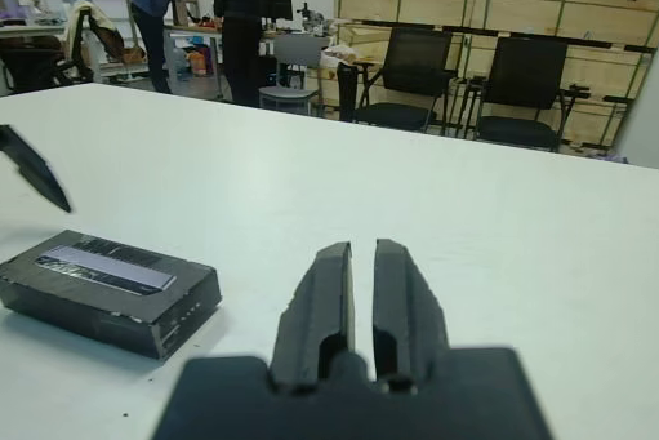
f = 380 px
Operator: Please tell me how long the box @ <132, 298> is.
Robot: ~12.4 centimeters
Operator: From this vantage point, how far off is the box @ <132, 298>?
Robot: ~20.4 centimeters
